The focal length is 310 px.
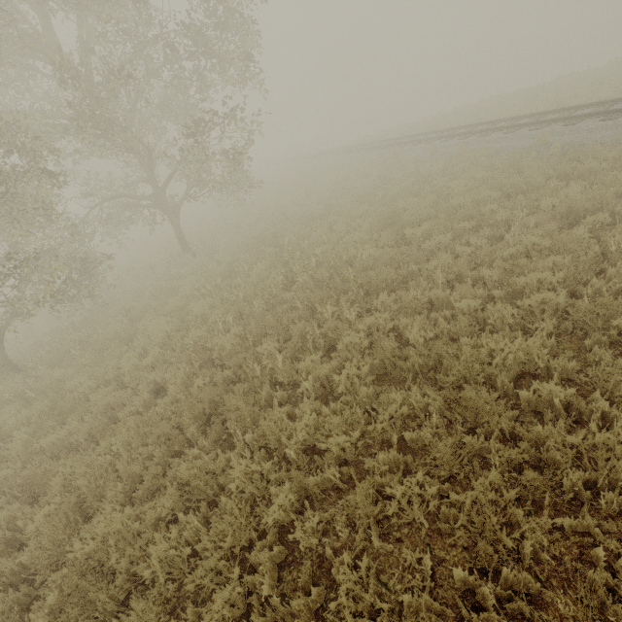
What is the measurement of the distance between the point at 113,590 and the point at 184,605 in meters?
0.92

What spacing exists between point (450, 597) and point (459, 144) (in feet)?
51.4

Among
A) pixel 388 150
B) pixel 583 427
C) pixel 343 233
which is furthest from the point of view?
pixel 388 150

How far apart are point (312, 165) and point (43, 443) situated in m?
28.8

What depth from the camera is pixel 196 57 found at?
11.3m

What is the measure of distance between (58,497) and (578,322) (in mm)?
8485

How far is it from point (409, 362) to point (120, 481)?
17.2 ft

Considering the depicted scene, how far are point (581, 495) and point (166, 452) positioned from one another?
5547 mm

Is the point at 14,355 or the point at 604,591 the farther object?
the point at 14,355

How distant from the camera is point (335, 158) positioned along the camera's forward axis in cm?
2400

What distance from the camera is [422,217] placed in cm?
973

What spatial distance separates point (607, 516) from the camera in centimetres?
293

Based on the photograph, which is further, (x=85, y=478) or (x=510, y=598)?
(x=85, y=478)

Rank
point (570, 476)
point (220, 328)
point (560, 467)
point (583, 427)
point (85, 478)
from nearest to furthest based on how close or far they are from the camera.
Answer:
point (570, 476), point (560, 467), point (583, 427), point (85, 478), point (220, 328)

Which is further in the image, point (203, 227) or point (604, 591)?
point (203, 227)

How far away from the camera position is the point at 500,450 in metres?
3.55

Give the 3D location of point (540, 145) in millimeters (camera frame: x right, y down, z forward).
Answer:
(8205, -5915, 11102)

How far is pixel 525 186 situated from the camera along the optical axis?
8805 mm

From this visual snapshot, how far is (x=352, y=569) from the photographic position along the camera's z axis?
3.01 meters

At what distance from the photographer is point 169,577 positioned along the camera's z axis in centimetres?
379

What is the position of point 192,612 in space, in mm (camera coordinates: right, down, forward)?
(-1254, 3205, 3303)
